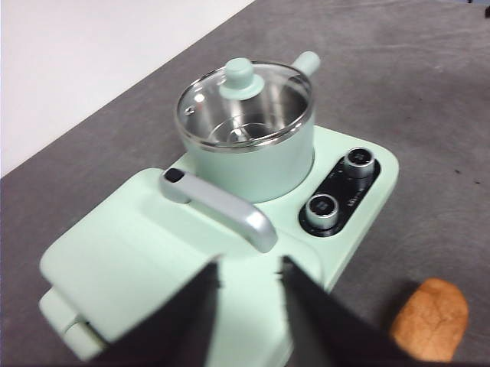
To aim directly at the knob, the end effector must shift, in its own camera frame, up.
